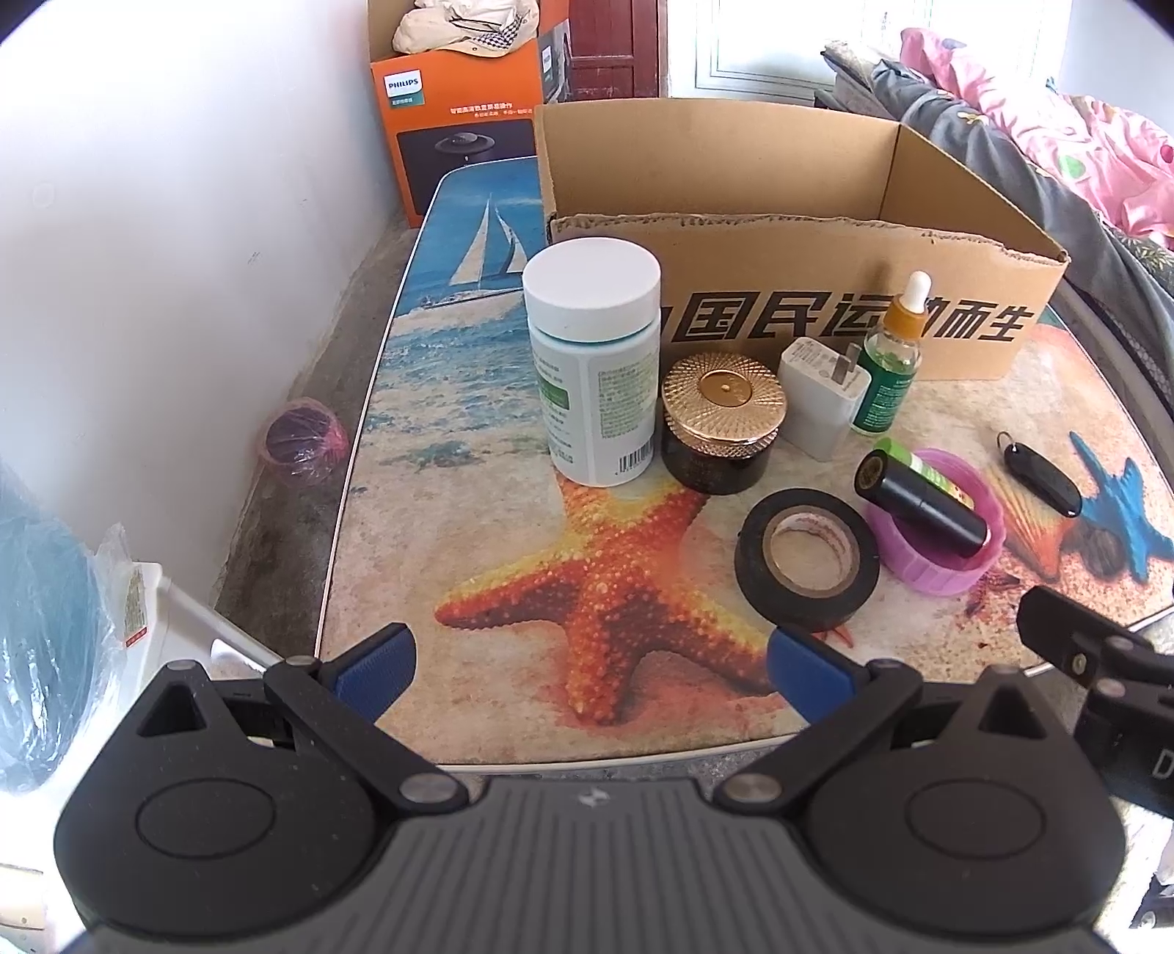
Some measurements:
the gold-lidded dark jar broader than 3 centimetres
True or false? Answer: true
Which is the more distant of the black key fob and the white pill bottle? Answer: the black key fob
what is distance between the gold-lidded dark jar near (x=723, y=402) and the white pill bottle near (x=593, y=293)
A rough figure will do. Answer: roughly 8 centimetres
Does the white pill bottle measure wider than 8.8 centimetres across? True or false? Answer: false
